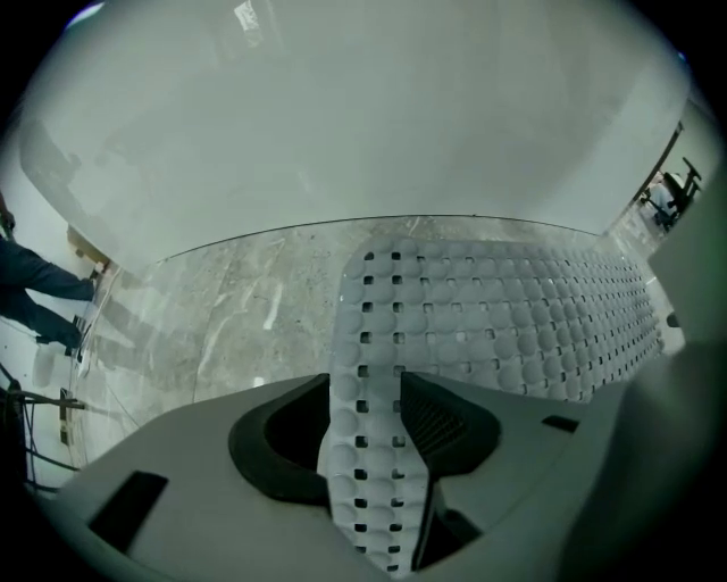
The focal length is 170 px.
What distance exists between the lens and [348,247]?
20.0 cm

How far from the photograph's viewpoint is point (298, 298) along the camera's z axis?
176 millimetres

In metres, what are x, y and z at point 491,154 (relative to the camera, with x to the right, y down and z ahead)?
(0.136, -0.145, 0.129)

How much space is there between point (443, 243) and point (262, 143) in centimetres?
22.2

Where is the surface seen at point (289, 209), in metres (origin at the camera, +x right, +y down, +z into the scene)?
(-0.100, -0.106, 0.206)

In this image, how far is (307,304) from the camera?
0.172 m

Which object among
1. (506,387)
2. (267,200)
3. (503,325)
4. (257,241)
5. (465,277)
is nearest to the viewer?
(506,387)

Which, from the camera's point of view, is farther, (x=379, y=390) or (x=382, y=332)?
(x=382, y=332)

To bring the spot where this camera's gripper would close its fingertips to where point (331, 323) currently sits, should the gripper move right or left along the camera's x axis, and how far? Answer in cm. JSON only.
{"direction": "left", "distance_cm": 3.9}

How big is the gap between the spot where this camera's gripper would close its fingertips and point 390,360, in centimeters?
3.0

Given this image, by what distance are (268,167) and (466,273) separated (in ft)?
0.796

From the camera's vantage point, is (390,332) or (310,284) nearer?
(390,332)

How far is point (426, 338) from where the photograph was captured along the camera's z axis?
0.464 ft

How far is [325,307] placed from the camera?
168mm

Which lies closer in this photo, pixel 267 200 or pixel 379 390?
pixel 379 390

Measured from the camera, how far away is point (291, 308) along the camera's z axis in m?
0.171

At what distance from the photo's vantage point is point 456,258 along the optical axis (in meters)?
0.174

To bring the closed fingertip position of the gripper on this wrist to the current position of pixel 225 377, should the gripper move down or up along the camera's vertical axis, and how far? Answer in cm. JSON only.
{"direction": "down", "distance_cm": 4.2}

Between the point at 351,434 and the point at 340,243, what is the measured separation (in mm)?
196

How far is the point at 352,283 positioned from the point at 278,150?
159mm

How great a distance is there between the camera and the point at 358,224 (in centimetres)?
21.7

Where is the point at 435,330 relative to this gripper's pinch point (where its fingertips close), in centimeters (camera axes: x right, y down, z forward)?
(5.5, -1.7, 3.4)

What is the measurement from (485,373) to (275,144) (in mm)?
289

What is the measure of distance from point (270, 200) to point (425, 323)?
0.758 feet

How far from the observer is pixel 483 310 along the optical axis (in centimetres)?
14.5

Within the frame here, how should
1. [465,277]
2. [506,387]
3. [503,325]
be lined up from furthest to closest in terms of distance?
[465,277]
[503,325]
[506,387]

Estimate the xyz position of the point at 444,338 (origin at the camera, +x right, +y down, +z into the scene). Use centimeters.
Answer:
(7.0, 4.3, 13.9)
